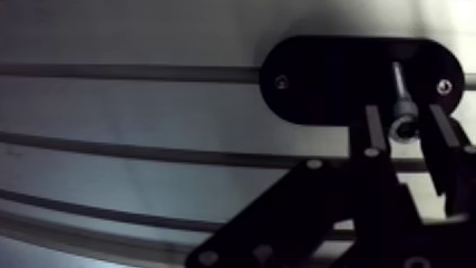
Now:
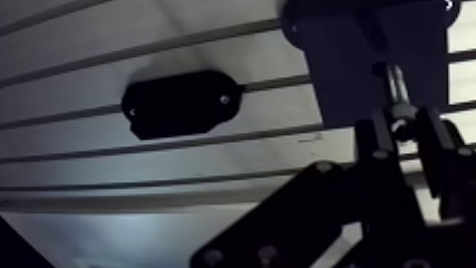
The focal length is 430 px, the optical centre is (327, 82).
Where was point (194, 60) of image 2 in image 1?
[414, 18]
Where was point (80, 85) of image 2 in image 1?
[193, 18]
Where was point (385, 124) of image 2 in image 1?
on the gripper
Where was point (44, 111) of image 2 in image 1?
[94, 53]
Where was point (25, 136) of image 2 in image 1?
[33, 96]
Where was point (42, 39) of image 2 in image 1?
out of view
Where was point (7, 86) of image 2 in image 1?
out of view
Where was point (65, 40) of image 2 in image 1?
out of view
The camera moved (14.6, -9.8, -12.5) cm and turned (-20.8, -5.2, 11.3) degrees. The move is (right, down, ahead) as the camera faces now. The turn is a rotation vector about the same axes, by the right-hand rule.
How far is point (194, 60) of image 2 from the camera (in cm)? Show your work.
Same point in image 1: (414, 18)
Lens distortion: small
With the camera's turn undone = (414, 18) rotated by (20.8, 5.2, -11.3) degrees = (437, -186)
Shift in y = -186 - 60 = -246 px
Pixels from centre = -186 - 82 = -268 px
Depth = (focal length × move down - pixels from centre × move ahead) / shift = (430 × (-9.8) - (-268) × (-12.5)) / (-246) = (-4214 - 3350) / (-246) = -7564 / (-246) = 30.7 cm
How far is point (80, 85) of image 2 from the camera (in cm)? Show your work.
Same point in image 1: (193, 18)
Lens distortion: too large to triangulate
Estimated depth ≈ 32.1 cm
